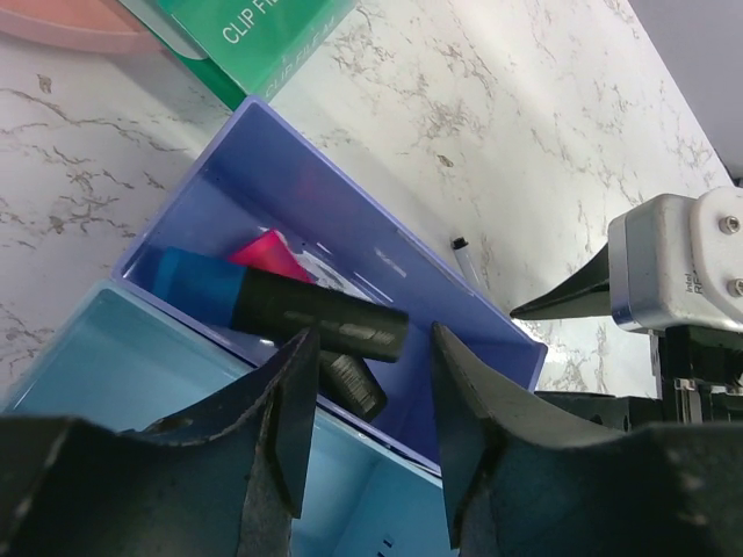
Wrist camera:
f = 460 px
Euclidean distance, fingertips → the light blue bin at (105,371)?
11.2 cm

How far does the purple-blue bin at (383,250) lie from the point of view of this shot?
19.7 cm

How far must I translate sideways so my jaws align with the purple-blue bin at (383,250)?
0.4 cm to the right

